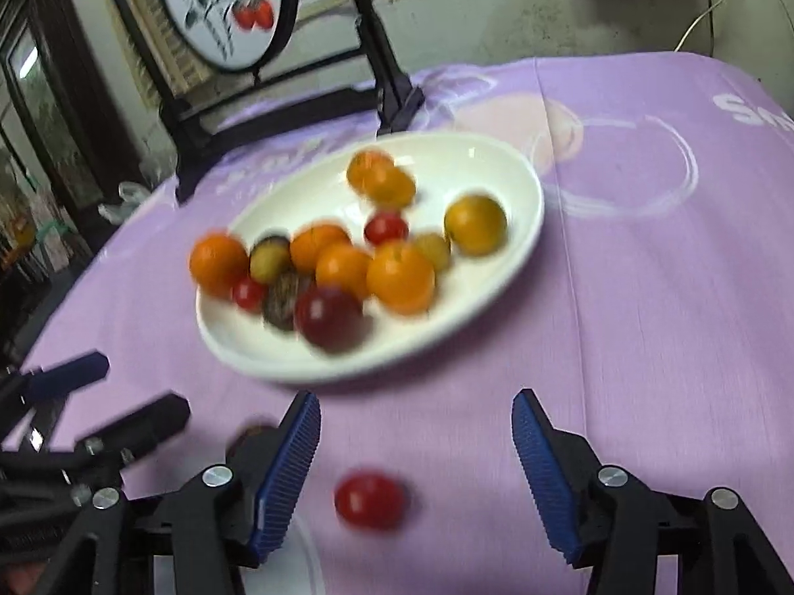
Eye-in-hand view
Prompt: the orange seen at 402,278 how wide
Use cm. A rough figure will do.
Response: Roughly 4 centimeters

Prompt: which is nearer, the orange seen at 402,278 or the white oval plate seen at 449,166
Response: The orange

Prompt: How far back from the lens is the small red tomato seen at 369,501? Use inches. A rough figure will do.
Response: Roughly 6 inches

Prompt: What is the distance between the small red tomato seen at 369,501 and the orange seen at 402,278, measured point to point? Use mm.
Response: Roughly 114 millimeters

